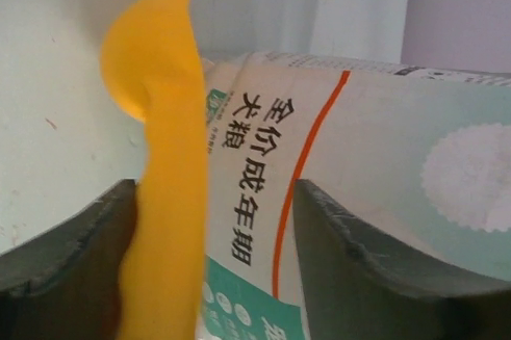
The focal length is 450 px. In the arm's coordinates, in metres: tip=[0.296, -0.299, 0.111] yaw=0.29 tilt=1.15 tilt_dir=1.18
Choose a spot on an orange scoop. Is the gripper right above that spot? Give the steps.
Orange scoop: pixel (164, 148)
Where the gripper would land: (201, 191)
Error right in the picture ≈ -0.004 m
Error up in the picture ≈ 0.015 m
Picture right, in the arm's axes = (cos(yaw), sin(yaw)) = (cos(0.29), sin(0.29)) = (0.958, 0.286)
Picture up, in the arm's axes = (-sin(yaw), cos(yaw)) = (-0.286, 0.958)
Move = error right · picture right + error up · picture up = -0.004 · (0.958, 0.286) + 0.015 · (-0.286, 0.958) = (-0.008, 0.013) m
Goal = tip + move = (0.296, -0.299) + (-0.008, 0.013) = (0.288, -0.286) m
Distance to move = √((-0.008)² + 0.013²) = 0.015 m
Lined up (within 0.02 m)? 0.015 < 0.02, so yes
